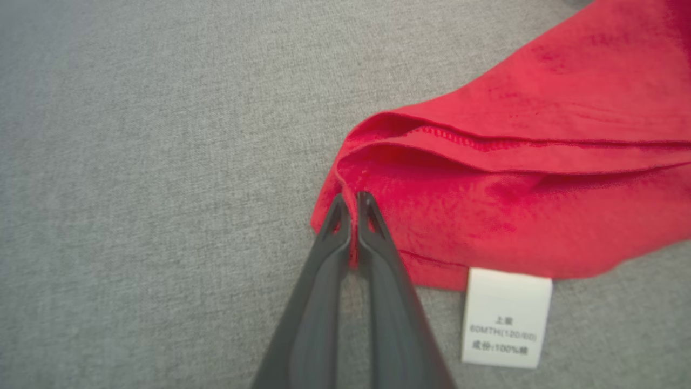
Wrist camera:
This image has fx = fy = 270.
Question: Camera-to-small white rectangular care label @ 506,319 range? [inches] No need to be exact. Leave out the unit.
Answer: 3

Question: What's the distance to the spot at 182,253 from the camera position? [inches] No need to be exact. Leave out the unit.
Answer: 4

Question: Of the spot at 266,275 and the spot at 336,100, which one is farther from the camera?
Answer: spot at 336,100

